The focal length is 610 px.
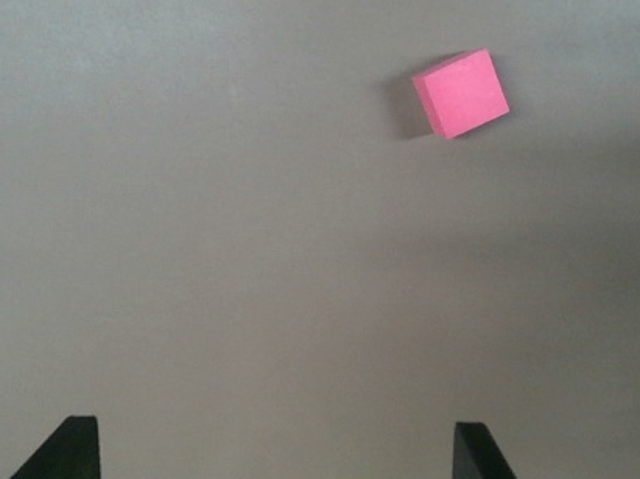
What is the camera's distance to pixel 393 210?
1.999 ft

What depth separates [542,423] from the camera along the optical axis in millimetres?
675

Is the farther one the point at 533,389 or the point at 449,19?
the point at 533,389

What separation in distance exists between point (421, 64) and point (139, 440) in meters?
0.51

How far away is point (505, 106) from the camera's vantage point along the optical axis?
1.721 feet

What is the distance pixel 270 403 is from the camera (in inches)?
26.25

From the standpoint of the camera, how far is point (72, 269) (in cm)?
62.5

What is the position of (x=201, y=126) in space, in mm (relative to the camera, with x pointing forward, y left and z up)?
(586, 116, 110)

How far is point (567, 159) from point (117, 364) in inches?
20.30

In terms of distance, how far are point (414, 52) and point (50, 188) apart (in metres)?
0.38

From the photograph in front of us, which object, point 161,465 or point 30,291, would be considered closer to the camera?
point 30,291

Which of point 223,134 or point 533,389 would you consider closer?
point 223,134

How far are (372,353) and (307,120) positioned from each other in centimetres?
25.7

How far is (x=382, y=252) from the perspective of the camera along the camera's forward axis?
0.62 metres

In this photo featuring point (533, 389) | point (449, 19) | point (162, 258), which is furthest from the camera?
point (533, 389)

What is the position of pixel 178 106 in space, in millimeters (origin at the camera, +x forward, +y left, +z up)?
(581, 137, 129)

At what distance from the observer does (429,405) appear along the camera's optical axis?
668mm

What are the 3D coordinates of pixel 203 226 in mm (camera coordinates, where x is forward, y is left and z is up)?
(613, 119, 14)

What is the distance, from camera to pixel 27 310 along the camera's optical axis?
0.64m

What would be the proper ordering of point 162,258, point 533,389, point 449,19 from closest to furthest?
point 449,19
point 162,258
point 533,389

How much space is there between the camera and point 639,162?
59.8cm

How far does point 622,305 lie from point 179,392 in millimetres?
483

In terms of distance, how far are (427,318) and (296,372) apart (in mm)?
152
